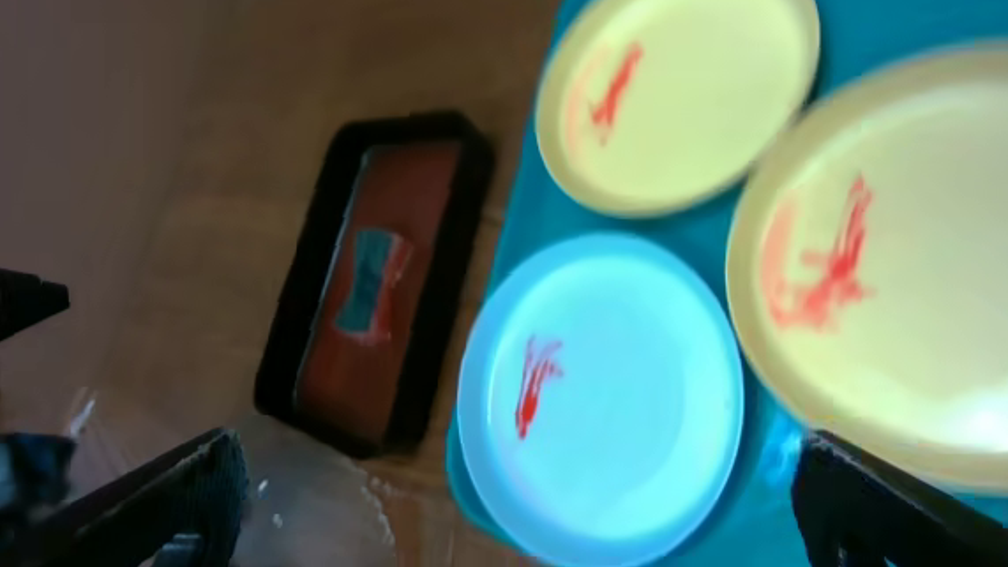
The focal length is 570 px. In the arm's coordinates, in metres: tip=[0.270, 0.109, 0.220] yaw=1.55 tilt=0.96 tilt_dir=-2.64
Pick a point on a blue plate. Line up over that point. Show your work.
Blue plate: pixel (602, 393)
Going straight down, the gripper lands at: (793, 465)
Gap right in the image ≈ -0.100 m
Gap up in the image ≈ 0.040 m
Image right, in the arm's axes = (cos(yaw), sin(yaw)) = (cos(1.55), sin(1.55)) = (0.021, 1.000)
Image up, in the arm's axes = (-sin(yaw), cos(yaw)) = (-1.000, 0.021)
Move = gap right · image right + gap up · image up = -0.100 · (0.021, 1.000) + 0.040 · (-1.000, 0.021) = (-0.042, -0.099) m
New position = tip + move = (0.270, 0.109) + (-0.042, -0.099) = (0.228, 0.010) m
Length of the move = √((-0.042)² + (-0.099)²) = 0.108 m
Already lined up (within 0.02 m)? 0.108 ≥ 0.02, so no
